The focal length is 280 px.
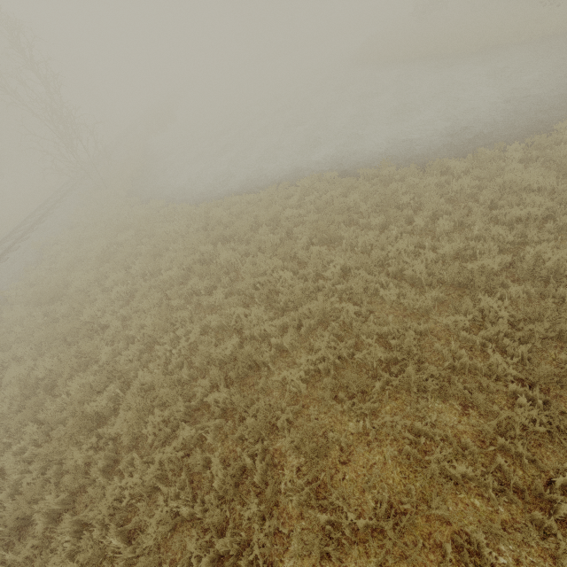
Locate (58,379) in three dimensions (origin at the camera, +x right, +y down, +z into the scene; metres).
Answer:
(-5.97, 2.55, 7.53)

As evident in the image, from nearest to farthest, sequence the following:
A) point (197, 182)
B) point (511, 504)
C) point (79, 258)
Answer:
point (511, 504) → point (79, 258) → point (197, 182)

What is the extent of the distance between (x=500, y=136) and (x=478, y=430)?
1050 centimetres

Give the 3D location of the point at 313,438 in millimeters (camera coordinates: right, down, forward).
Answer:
(507, 2656, 4844)

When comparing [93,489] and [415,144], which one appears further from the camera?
[415,144]

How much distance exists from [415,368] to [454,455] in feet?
4.22

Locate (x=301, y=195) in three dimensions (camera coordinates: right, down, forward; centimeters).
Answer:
(68, -332, 1069)

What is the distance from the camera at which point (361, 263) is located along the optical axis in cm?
696

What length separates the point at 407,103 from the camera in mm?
15453

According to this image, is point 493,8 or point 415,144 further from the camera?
point 493,8

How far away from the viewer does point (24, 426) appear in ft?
21.7

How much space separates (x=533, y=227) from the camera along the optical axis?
617 cm

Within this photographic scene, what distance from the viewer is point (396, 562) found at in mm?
3559

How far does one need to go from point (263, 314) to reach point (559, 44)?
2134 cm

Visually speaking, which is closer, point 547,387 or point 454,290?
point 547,387

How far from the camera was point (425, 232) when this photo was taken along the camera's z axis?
7.62 m

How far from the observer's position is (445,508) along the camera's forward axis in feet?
11.3

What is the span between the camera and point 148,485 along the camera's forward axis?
16.0ft

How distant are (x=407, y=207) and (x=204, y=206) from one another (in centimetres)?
771

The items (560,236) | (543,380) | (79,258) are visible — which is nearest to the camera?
(543,380)

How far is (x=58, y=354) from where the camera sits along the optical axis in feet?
26.8

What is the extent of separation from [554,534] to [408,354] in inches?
107
